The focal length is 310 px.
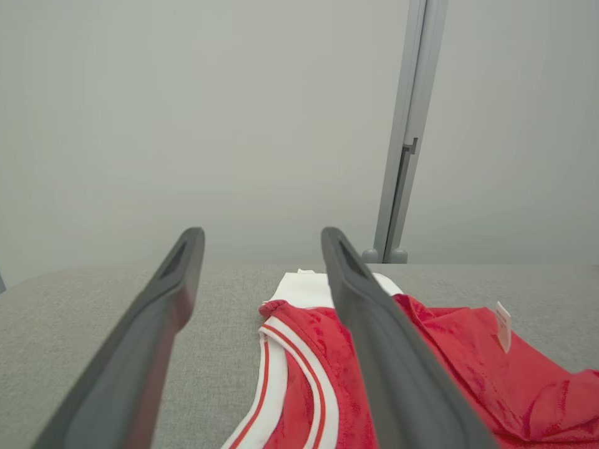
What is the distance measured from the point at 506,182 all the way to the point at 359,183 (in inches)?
12.89

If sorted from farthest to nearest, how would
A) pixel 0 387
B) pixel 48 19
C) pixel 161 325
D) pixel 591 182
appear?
pixel 591 182 > pixel 48 19 > pixel 0 387 > pixel 161 325

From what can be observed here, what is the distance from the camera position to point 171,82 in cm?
56.2

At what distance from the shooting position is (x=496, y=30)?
22.69 inches

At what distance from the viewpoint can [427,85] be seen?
608 millimetres

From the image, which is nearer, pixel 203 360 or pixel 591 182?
pixel 203 360

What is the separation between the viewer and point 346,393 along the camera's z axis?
0.231 metres

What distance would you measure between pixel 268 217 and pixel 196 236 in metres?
0.593

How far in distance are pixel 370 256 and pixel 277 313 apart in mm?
489

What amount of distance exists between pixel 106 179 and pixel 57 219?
167 millimetres

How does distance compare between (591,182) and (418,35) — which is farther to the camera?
(591,182)

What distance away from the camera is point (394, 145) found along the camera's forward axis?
65.3cm

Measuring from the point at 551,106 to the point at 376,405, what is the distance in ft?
2.656

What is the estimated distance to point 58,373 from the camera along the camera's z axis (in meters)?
0.243

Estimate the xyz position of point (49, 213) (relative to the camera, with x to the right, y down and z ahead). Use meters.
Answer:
(-0.573, -0.024, 0.643)

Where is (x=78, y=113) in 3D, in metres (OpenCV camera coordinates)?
(-0.446, -0.225, 0.566)

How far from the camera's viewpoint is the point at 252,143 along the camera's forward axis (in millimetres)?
620

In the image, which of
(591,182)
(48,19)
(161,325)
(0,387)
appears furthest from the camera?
(591,182)

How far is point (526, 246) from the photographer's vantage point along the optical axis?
2.550 feet

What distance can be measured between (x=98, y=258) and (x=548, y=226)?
3.512 feet

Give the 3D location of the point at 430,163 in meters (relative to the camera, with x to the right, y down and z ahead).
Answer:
(0.276, -0.130, 0.673)

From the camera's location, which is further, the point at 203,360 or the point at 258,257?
the point at 258,257

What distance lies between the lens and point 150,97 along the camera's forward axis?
1.866 ft
